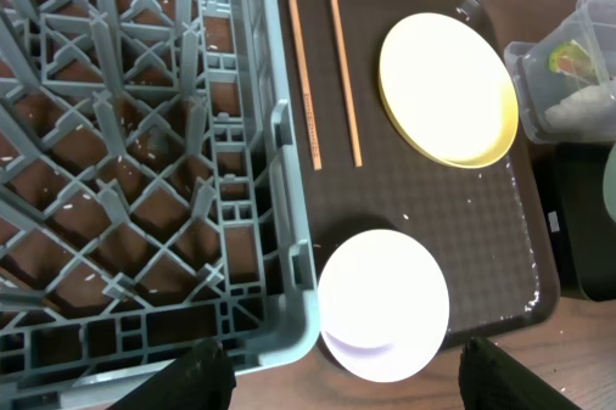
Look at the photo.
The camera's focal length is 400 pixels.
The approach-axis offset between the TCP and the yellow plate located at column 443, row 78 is 40.1 cm.
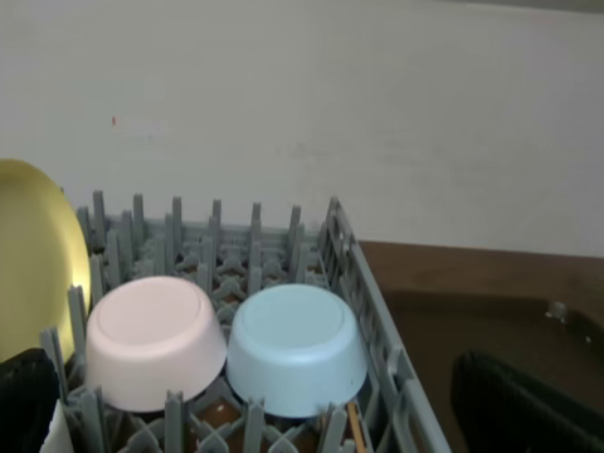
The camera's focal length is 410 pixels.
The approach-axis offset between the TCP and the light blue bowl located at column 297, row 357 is 14.7 cm.
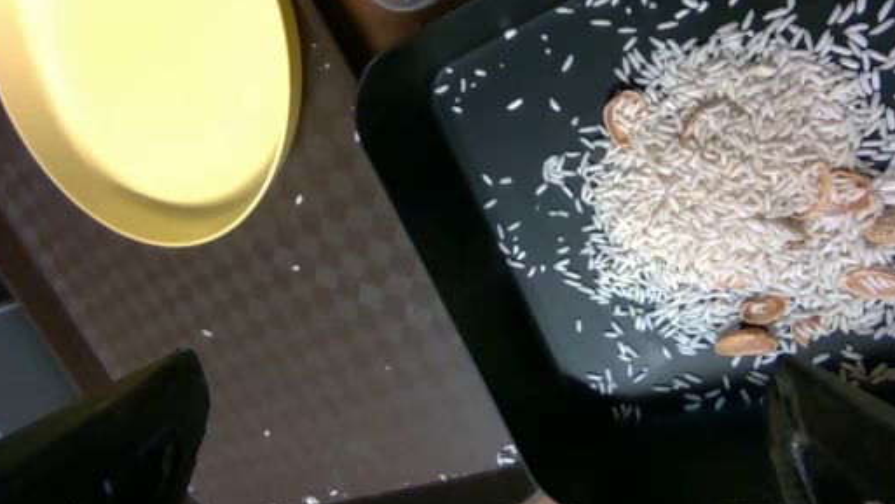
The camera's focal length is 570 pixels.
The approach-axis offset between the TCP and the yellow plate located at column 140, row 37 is 20.1 cm.
